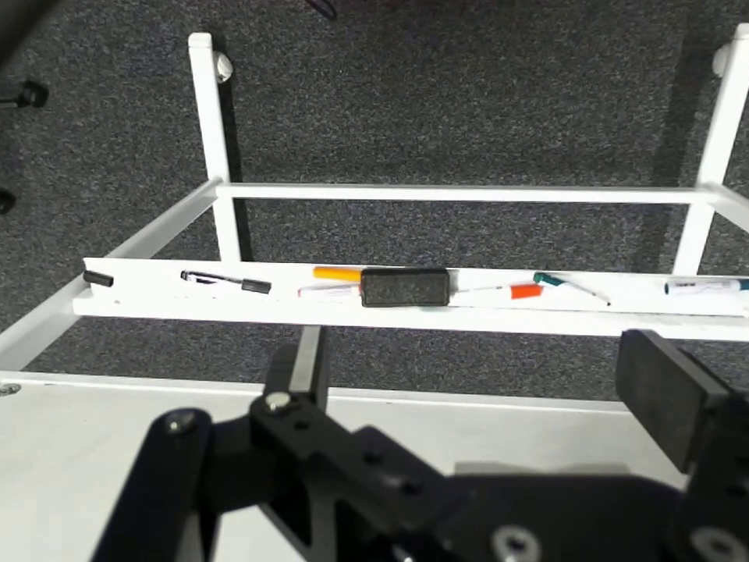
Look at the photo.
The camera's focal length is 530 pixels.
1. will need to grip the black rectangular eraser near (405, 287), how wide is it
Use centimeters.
5.7 cm
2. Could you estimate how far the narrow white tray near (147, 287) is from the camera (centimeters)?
83.3 cm
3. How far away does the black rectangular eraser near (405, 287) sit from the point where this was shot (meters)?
0.766 m
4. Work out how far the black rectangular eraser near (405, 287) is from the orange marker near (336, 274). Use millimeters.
104 mm
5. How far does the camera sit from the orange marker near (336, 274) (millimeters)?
787 mm
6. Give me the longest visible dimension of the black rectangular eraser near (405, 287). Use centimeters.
13.2 cm
